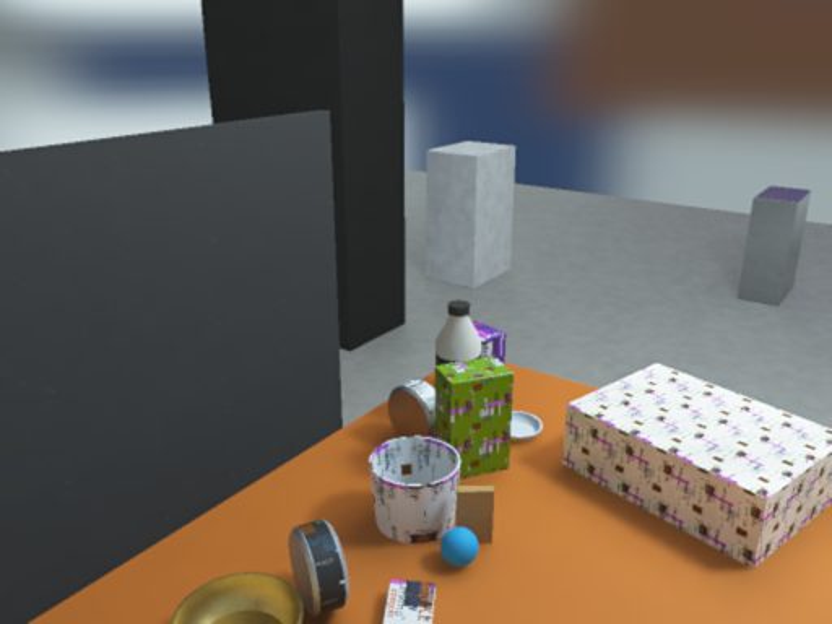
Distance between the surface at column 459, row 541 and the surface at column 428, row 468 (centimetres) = 13 centimetres
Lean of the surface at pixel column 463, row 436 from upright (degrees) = 0°
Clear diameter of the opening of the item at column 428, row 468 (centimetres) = 10 centimetres
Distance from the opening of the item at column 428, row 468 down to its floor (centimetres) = 8 centimetres
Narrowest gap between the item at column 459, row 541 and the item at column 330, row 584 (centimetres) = 11 centimetres
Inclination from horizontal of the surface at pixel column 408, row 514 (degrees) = 85°
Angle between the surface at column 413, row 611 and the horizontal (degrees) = 0°
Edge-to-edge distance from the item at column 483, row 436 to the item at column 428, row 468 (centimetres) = 4 centimetres
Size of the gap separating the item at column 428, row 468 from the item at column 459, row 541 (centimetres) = 2 centimetres
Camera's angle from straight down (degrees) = 69°
